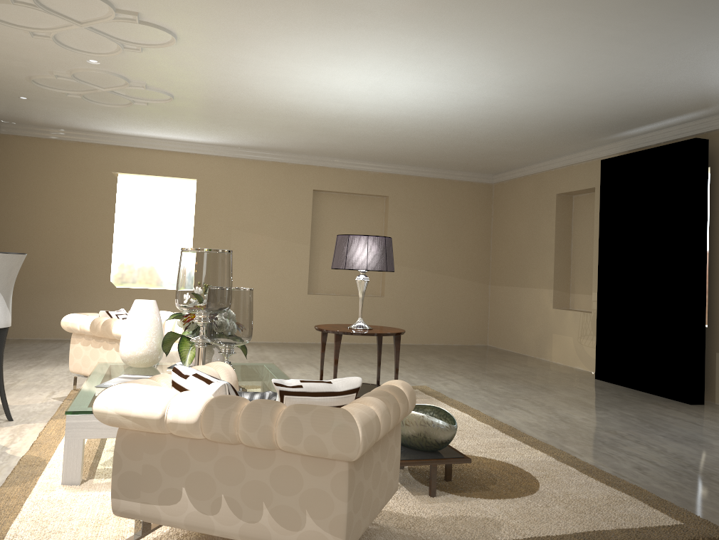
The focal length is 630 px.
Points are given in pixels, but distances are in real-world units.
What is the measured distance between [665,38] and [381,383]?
130 inches

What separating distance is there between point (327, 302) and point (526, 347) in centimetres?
253

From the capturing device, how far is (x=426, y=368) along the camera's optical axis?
631 centimetres

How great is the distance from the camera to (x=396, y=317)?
8.35m

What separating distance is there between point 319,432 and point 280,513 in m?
0.28

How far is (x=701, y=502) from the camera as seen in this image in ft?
9.16

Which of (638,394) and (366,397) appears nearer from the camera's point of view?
(366,397)

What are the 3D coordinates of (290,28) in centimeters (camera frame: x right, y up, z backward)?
(-41, 146, -373)

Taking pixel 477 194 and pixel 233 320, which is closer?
pixel 233 320

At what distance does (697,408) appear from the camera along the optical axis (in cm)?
493

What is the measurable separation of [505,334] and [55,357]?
5.31m

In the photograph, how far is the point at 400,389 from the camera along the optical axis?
2125mm

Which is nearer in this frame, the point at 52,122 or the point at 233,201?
the point at 52,122

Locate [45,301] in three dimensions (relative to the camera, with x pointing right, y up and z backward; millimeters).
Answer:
(-3523, -353, -7113)

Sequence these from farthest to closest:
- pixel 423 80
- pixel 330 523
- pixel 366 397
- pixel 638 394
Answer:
pixel 638 394, pixel 423 80, pixel 366 397, pixel 330 523

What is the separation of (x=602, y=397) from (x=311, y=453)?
13.6ft

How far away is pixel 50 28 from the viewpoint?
3932 millimetres

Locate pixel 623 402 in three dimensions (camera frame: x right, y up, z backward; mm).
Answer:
(2083, -1040, -5043)

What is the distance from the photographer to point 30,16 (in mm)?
3758

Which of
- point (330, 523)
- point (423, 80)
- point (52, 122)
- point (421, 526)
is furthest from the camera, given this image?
point (52, 122)

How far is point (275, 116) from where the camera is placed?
19.6 feet

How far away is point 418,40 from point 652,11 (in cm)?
131

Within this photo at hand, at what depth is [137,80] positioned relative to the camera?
499 centimetres
